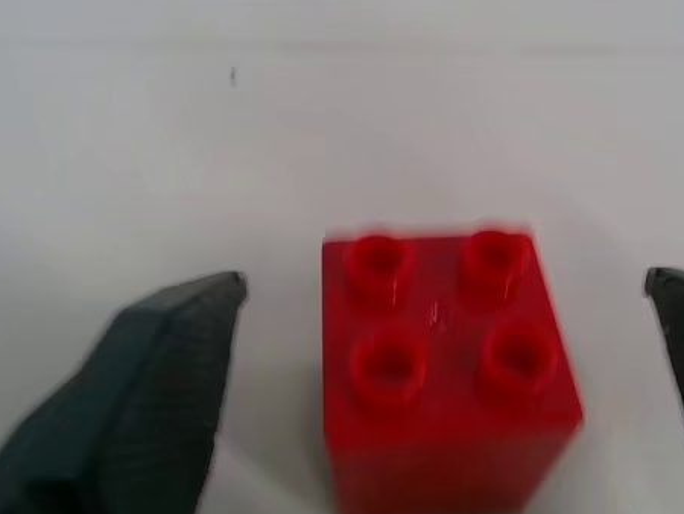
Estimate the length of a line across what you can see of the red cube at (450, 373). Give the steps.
True size ~ 3.6 cm
Endpoints: (322, 383), (569, 364)
Size in the image = sqrt((569 - 322)**2 + (383 - 364)**2) = 248 px
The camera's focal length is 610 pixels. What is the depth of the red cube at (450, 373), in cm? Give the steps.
Distance from the camera = focal length * true size / size in the image = 610 * 3.6 / 248 = 8.9 cm
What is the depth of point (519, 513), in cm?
10.7
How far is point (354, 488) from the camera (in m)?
0.092
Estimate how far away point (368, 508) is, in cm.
9.9
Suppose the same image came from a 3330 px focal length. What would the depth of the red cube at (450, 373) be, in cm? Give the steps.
Distance from the camera = focal length * true size / size in the image = 3330 * 3.6 / 248 = 48.3 cm
